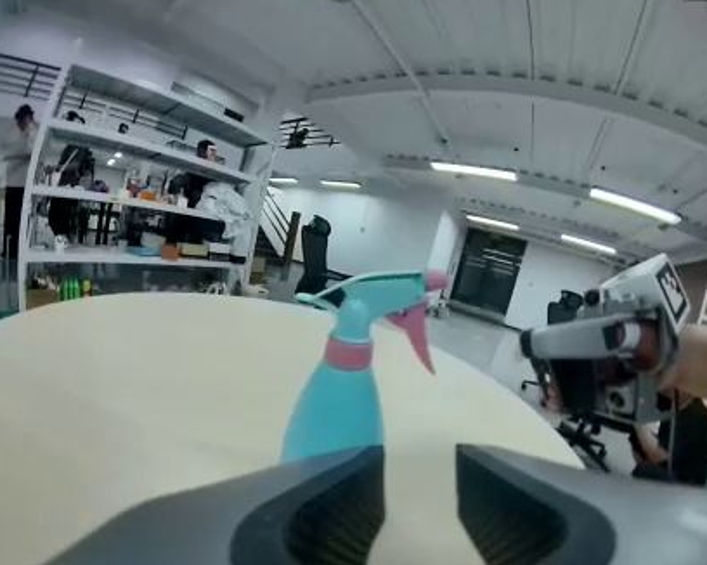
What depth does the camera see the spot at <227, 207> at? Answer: 238.3 centimetres.
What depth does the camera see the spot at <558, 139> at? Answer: 230.6 centimetres.
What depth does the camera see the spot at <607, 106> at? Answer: 134.2 centimetres.
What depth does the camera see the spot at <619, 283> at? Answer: 17.4 centimetres.
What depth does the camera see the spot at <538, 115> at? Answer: 212.1 centimetres.
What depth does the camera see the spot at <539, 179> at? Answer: 326.4 centimetres.
